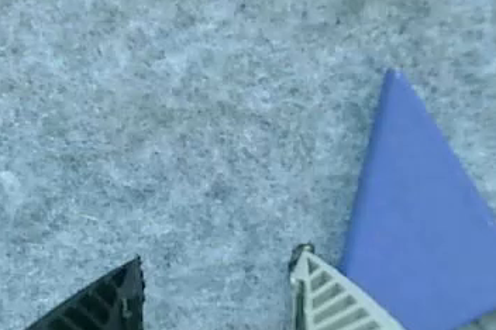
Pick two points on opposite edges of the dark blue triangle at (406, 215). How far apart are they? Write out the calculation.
True size ≈ 2.6 cm
Opposite edges: (342, 256), (468, 176)
Size in pixels = sqrt((468 - 342)^2 + (256 - 176)^2) = 149 px
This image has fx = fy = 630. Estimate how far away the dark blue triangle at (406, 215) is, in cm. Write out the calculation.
Distance = focal length * true size / size in pixels = 630 * 2.6 / 149 = 11.0 cm
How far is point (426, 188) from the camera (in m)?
0.11
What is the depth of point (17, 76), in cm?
13.1
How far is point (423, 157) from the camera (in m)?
0.11
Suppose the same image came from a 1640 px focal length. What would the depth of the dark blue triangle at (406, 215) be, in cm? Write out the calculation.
Distance = focal length * true size / size in pixels = 1640 * 2.6 / 149 = 28.6 cm
